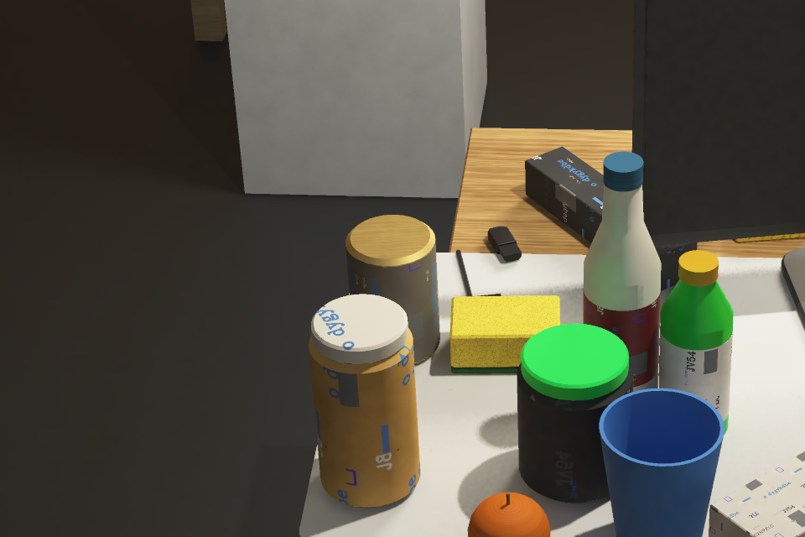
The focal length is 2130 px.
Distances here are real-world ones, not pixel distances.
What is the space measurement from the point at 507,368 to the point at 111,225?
1550 millimetres

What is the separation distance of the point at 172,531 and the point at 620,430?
3.838ft

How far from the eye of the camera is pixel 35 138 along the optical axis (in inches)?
135.57

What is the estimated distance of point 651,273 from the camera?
1.63 metres

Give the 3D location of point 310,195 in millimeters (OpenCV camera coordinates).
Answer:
(-140, -112, 3257)

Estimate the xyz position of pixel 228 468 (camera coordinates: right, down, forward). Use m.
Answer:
(-0.223, 0.256, 2.731)

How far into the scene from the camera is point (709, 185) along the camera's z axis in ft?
5.70

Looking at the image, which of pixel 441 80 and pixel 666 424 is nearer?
pixel 666 424

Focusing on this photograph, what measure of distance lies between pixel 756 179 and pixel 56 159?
6.073ft

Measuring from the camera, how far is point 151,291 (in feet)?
10.07

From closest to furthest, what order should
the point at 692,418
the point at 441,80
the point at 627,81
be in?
the point at 692,418 → the point at 441,80 → the point at 627,81

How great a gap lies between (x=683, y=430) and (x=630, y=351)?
0.11 m

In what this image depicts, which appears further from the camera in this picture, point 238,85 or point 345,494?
point 238,85

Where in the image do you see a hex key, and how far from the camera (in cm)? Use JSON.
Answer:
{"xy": [465, 277], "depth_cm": 188.5}

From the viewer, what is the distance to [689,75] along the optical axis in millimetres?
1679

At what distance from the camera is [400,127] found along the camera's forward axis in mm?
3169

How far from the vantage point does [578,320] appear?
1.83 meters

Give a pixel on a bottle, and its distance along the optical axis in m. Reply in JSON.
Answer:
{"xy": [698, 334], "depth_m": 1.623}

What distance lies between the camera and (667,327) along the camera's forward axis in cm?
163.6
